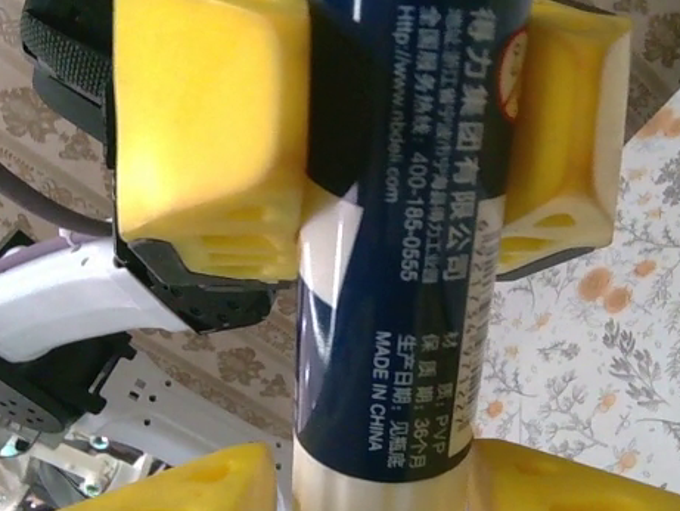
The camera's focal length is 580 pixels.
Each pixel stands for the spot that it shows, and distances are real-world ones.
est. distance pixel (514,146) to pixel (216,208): 3.3 cm
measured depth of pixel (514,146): 6.3 cm
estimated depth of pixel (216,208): 6.2 cm
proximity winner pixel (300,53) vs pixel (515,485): pixel (300,53)
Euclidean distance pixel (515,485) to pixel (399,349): 2.7 cm
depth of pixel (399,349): 6.3 cm
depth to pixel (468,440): 7.1 cm
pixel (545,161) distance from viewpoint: 6.0 cm
